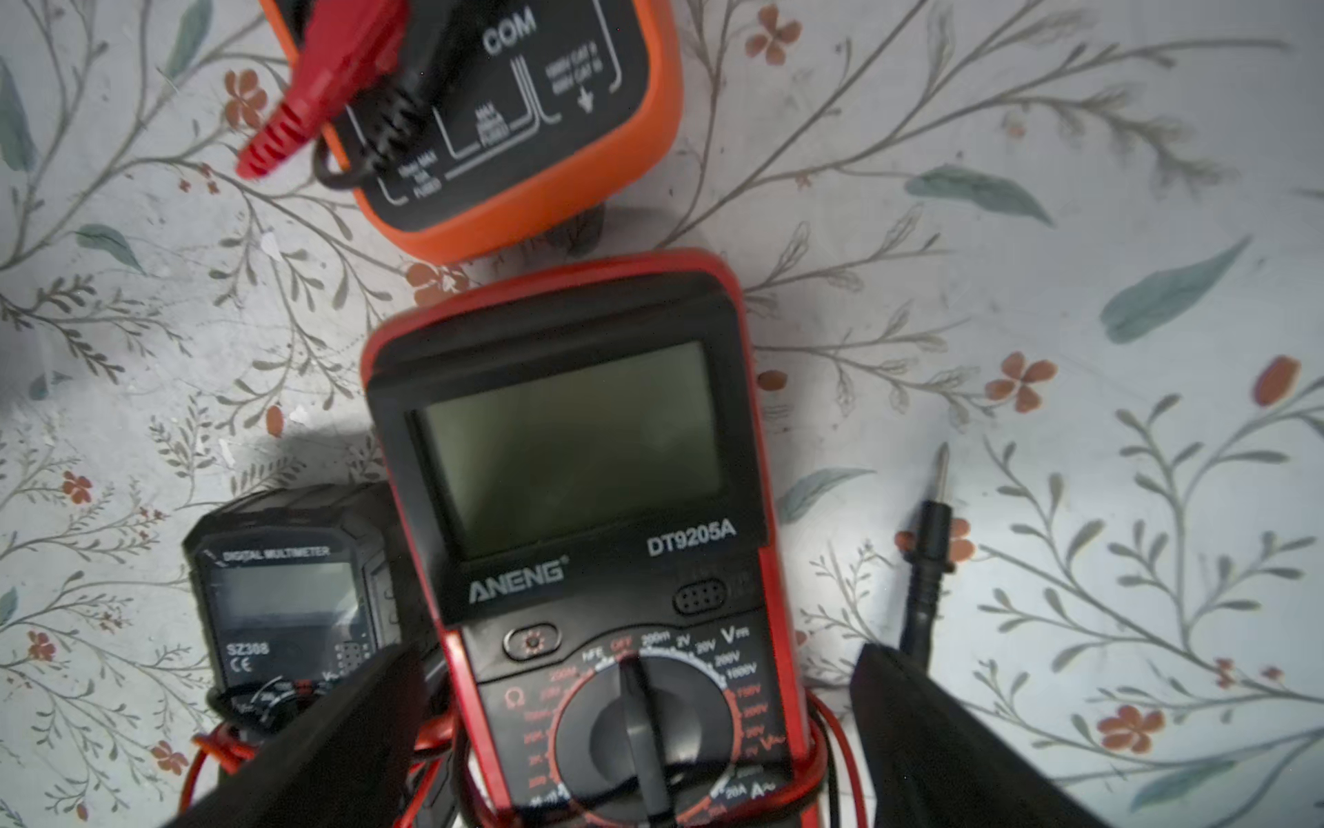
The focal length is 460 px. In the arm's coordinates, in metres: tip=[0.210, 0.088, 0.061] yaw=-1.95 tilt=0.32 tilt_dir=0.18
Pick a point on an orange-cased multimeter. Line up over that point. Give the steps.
Orange-cased multimeter: at (554, 122)
Spot straight below the gripper: (659, 612)
Gap right in the image: about -0.023 m
Gap up in the image: about 0.103 m
Image right, in the arm's axes = (cos(yaw), sin(yaw)) = (cos(-1.95), sin(-1.95)) = (-0.370, -0.929)
Image up, in the arm's axes = (-sin(yaw), cos(yaw)) = (0.929, -0.370)
Move = gap right * image right + gap up * image up = -0.023 * (-0.370, -0.929) + 0.103 * (0.929, -0.370) = (0.104, -0.017) m
Target = tip + move = (0.210, 0.088) + (0.104, -0.017) = (0.314, 0.071) m
Length of the move = sqrt(0.104^2 + (-0.017)^2) = 0.105 m
Lined up to begin with (within 0.02 m)? 0.105 >= 0.02, so no
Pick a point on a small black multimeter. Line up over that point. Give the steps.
Small black multimeter: at (301, 567)
Spot straight below the gripper: (659, 612)
Gap right in the image: about -0.109 m
Gap up in the image: about -0.004 m
Image right, in the arm's axes = (cos(yaw), sin(yaw)) = (cos(-1.95), sin(-1.95)) = (-0.370, -0.929)
Image up, in the arm's axes = (-sin(yaw), cos(yaw)) = (0.929, -0.370)
Move = gap right * image right + gap up * image up = -0.109 * (-0.370, -0.929) + (-0.004) * (0.929, -0.370) = (0.037, 0.103) m
Target = tip + move = (0.210, 0.088) + (0.037, 0.103) = (0.247, 0.191) m
Length of the move = sqrt(0.037^2 + 0.103^2) = 0.109 m
Lined up to begin with (within 0.02 m)? 0.109 >= 0.02, so no
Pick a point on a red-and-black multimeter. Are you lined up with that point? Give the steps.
Red-and-black multimeter: at (563, 392)
Spot straight below the gripper: (659, 612)
Gap right in the image: about -0.021 m
Gap up in the image: about 0.051 m
Image right, in the arm's axes = (cos(yaw), sin(yaw)) = (cos(-1.95), sin(-1.95)) = (-0.370, -0.929)
Image up, in the arm's axes = (-sin(yaw), cos(yaw)) = (0.929, -0.370)
Move = gap right * image right + gap up * image up = -0.021 * (-0.370, -0.929) + 0.051 * (0.929, -0.370) = (0.055, 0.001) m
Target = tip + move = (0.210, 0.088) + (0.055, 0.001) = (0.265, 0.089) m
Length of the move = sqrt(0.055^2 + 0.001^2) = 0.055 m
Lined up (within 0.02 m)? 0.055 >= 0.02, so no
